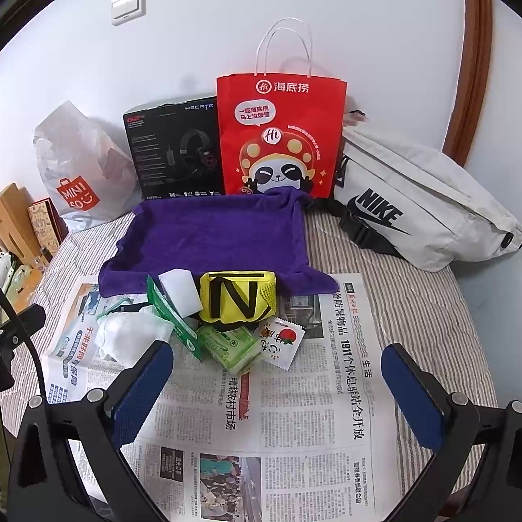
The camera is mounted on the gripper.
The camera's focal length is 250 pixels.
**Question:** Depth to the white Nike waist bag located at <424, 204>, please. (Unit: cm)
**Answer:** 34.2 cm.

**Question:** What's the minimum gripper opening that fits around the small strawberry sachet located at <282, 341>? (Unit: cm)
**Answer:** 5.6 cm.

**Question:** The green tissue pack located at <231, 345> or the red paper bag located at <280, 136>, farther from camera?
**Answer:** The red paper bag.

**Question:** Which is farther out, the purple towel located at <215, 237> or the green packet located at <173, 317>?
**Answer:** The purple towel.

